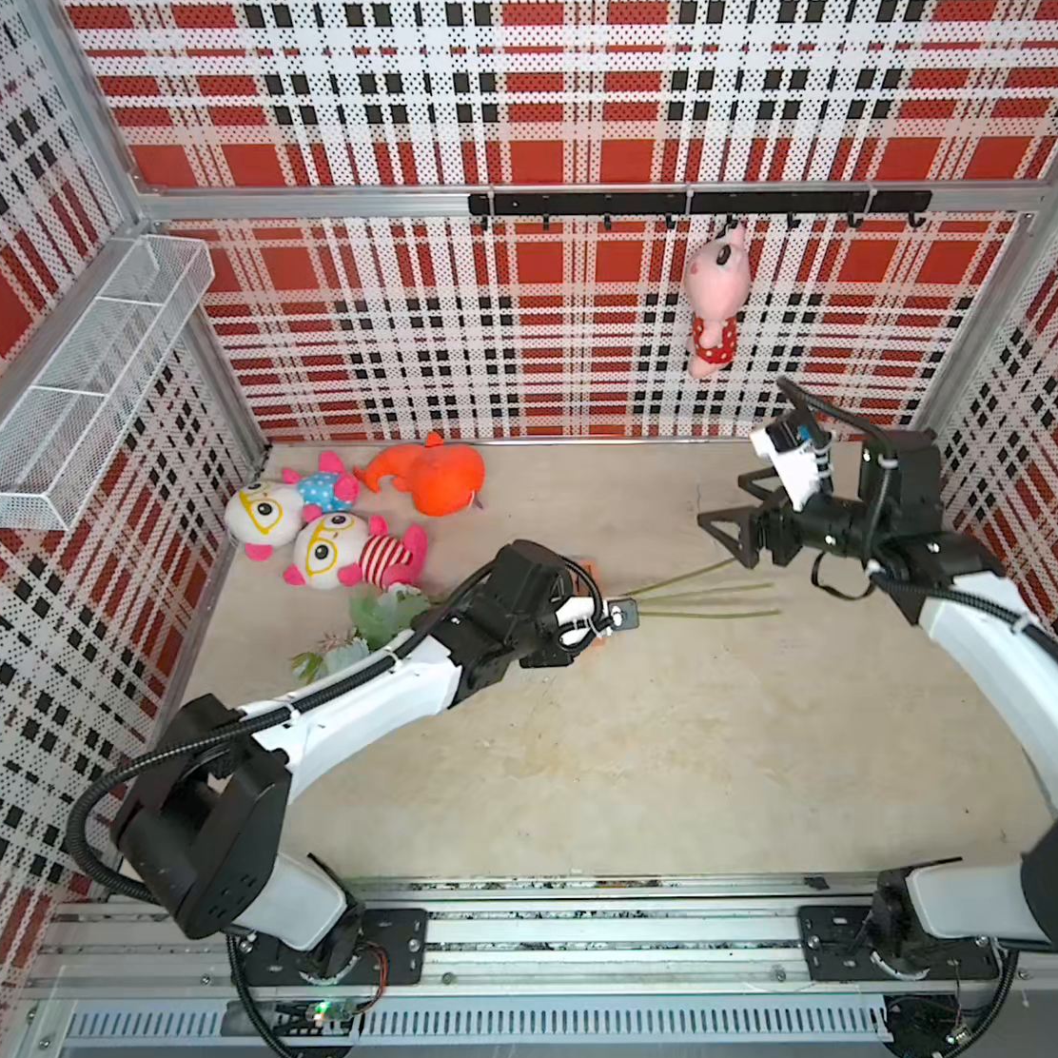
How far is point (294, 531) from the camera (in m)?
1.055
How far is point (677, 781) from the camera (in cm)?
87.6
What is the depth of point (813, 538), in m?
0.695
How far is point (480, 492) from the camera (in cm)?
114.0
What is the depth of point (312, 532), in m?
1.022
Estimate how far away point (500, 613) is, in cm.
65.6
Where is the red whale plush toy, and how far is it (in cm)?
(440, 477), 109.8 cm
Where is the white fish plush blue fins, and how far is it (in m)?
(261, 513), 1.046 m
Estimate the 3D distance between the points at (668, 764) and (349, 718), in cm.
50.5
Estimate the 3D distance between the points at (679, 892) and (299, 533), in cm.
71.3
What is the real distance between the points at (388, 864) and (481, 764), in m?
0.153
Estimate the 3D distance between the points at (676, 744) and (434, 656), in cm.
44.2
